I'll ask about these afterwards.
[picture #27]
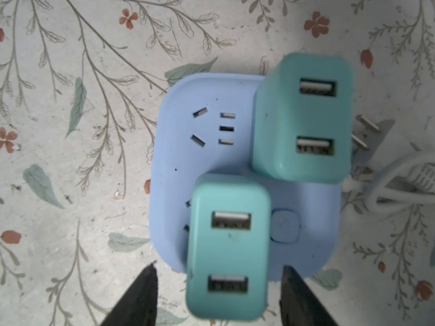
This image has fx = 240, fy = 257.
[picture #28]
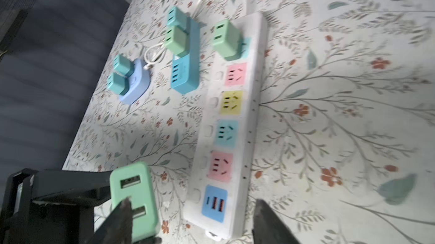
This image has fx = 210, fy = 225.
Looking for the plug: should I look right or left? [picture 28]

Left

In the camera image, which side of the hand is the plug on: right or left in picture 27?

Right

